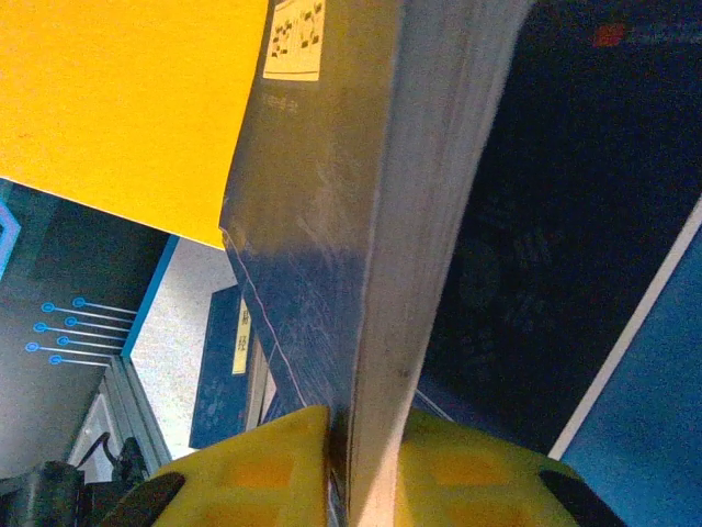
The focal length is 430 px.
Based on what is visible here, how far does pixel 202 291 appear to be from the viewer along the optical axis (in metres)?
0.595

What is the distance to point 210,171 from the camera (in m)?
0.213

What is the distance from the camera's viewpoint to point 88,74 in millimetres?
172

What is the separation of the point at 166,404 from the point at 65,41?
1.697ft

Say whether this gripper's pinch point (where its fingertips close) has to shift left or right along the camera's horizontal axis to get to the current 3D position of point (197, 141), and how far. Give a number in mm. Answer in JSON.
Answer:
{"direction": "left", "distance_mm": 75}

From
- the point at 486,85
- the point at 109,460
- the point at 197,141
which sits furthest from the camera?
the point at 109,460

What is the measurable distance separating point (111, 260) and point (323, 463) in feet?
2.524

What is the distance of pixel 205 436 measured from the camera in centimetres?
46.9

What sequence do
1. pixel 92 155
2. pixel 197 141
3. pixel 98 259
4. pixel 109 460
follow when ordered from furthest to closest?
1. pixel 98 259
2. pixel 109 460
3. pixel 197 141
4. pixel 92 155

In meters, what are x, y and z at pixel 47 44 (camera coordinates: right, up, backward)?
(-0.116, 0.085, -0.162)

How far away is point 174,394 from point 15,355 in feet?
1.091

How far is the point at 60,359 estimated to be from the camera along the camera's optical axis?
2.400 feet

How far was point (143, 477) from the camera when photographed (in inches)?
22.22

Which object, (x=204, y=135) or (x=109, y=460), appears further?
(x=109, y=460)

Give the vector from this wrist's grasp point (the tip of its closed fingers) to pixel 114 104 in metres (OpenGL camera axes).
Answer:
(-0.102, 0.104, -0.088)

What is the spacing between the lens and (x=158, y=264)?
764mm

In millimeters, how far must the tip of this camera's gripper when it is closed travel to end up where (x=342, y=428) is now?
23

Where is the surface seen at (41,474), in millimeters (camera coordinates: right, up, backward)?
(-342, -227, -467)

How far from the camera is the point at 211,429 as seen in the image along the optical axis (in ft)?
1.518

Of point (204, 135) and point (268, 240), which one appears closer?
point (268, 240)

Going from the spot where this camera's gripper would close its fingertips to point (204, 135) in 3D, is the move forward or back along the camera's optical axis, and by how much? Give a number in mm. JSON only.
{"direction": "forward", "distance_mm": 112}

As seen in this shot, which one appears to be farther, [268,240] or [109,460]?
[109,460]

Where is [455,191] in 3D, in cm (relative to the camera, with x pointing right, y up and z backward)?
(1.3, 0.9, -5.3)

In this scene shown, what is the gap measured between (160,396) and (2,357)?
0.996 feet

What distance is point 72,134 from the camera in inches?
6.93

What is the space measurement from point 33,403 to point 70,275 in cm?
24.2
